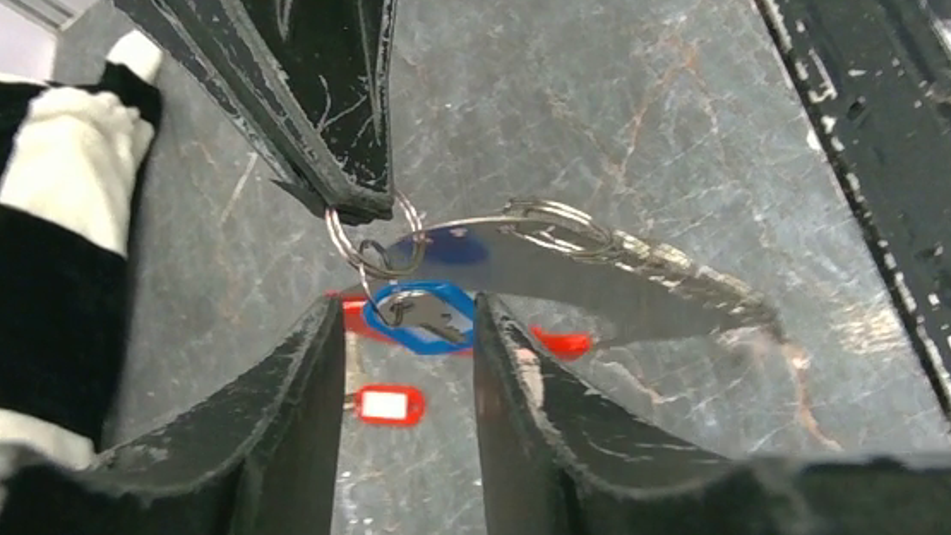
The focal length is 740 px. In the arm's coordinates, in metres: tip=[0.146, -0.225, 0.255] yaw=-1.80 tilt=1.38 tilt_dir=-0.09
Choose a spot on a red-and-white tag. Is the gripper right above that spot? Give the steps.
Red-and-white tag: at (386, 402)
Where the gripper would land: (431, 323)
Offset right in the image ≈ -0.185 m
Offset up in the image ≈ 0.047 m (measured parallel to the ground, though from here the point appears below the landing spot)
Image right, in the arm's axes = (cos(yaw), sin(yaw)) = (cos(-1.80), sin(-1.80)) = (-0.227, -0.974)
Image up, in the arm's axes = (-sin(yaw), cos(yaw)) = (0.974, -0.227)
Move = offset right · image right + offset up · image up = -0.185 · (-0.227, -0.974) + 0.047 · (0.974, -0.227) = (0.088, 0.170) m
Goal = tip + move = (0.146, -0.225) + (0.088, 0.170) = (0.234, -0.055) m
Distance to move = √(0.088² + 0.170²) = 0.191 m
Lined up (within 0.02 m)? 0.191 ≥ 0.02, so no
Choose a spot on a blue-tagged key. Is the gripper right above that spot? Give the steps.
Blue-tagged key: at (427, 307)
Where the gripper would land: (431, 323)
Offset right in the image ≈ -0.001 m
Offset up in the image ≈ 0.004 m
Image right, in the arm's axes = (cos(yaw), sin(yaw)) = (cos(-1.80), sin(-1.80)) = (-0.227, -0.974)
Image up, in the arm's axes = (-sin(yaw), cos(yaw)) = (0.974, -0.227)
Move = offset right · image right + offset up · image up = -0.001 · (-0.227, -0.974) + 0.004 · (0.974, -0.227) = (0.004, 0.000) m
Goal = tip + move = (0.146, -0.225) + (0.004, 0.000) = (0.150, -0.225) m
Distance to move = √(0.004² + 0.000²) = 0.004 m
Lined up (within 0.02 m)? 0.004 < 0.02, so yes
